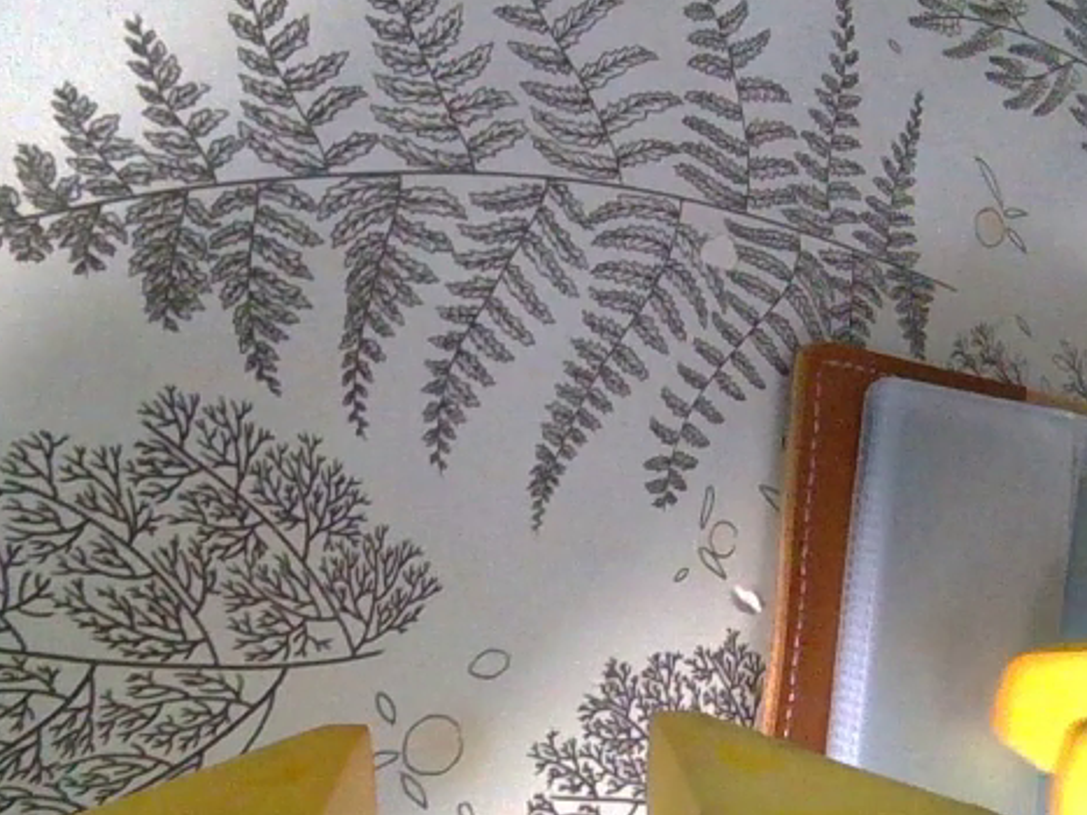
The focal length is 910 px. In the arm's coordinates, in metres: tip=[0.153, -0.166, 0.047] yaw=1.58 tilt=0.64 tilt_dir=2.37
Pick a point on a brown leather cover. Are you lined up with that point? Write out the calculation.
Brown leather cover: at (836, 376)
Going straight down, the gripper lands at: (389, 676)
Error right in the image ~ 0.076 m
Error up in the image ~ 0.041 m
Image right, in the arm's axes = (cos(yaw), sin(yaw)) = (cos(1.58), sin(1.58)) = (-0.009, 1.000)
Image up, in the arm's axes = (-sin(yaw), cos(yaw)) = (-1.000, -0.009)
Move = error right * image right + error up * image up = 0.076 * (-0.009, 1.000) + 0.041 * (-1.000, -0.009) = (-0.042, 0.076) m
New position = tip + move = (0.153, -0.166) + (-0.042, 0.076) = (0.111, -0.090) m
Length of the move = sqrt((-0.042)**2 + 0.076**2) = 0.087 m
Lined up (within 0.02 m)? 0.087 >= 0.02, so no
